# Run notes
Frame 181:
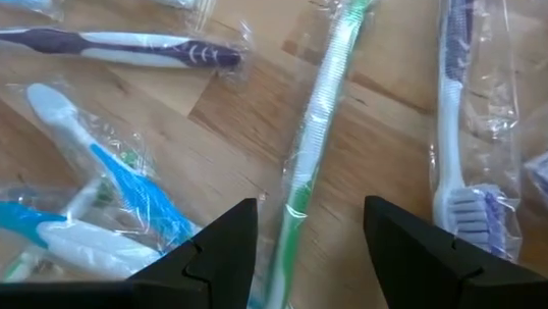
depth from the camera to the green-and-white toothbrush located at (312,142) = 12.0 centimeters
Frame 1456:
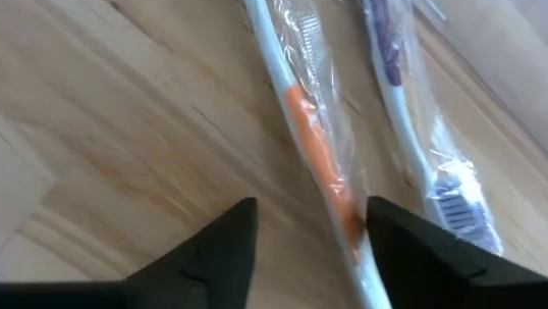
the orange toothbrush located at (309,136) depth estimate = 9.7 centimeters
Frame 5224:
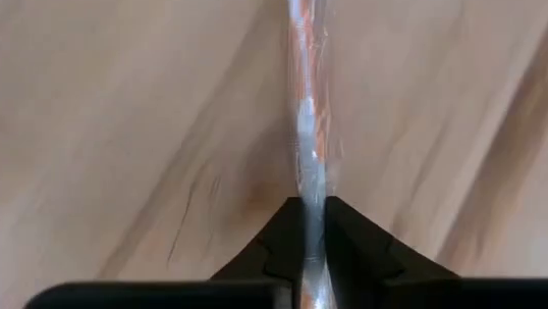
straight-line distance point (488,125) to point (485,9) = 4.3 centimeters
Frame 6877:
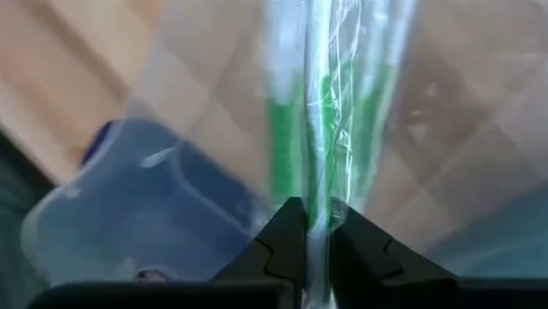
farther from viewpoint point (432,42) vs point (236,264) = point (432,42)
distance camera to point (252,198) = 19.8 centimeters
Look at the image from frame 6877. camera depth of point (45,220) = 23.9 centimeters
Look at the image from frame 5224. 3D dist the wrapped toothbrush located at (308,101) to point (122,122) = 6.1 centimeters
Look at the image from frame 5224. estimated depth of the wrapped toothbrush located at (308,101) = 10.9 centimeters
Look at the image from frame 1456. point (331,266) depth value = 11.4 centimeters
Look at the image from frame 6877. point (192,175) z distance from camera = 20.9 centimeters
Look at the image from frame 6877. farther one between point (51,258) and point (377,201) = point (51,258)
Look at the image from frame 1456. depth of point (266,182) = 10.6 centimeters
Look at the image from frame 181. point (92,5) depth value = 17.7 centimeters
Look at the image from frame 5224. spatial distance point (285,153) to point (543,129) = 9.0 centimeters
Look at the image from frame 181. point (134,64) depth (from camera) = 15.9 centimeters
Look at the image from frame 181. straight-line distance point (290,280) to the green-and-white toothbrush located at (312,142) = 4.9 centimeters
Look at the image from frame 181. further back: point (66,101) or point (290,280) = point (66,101)
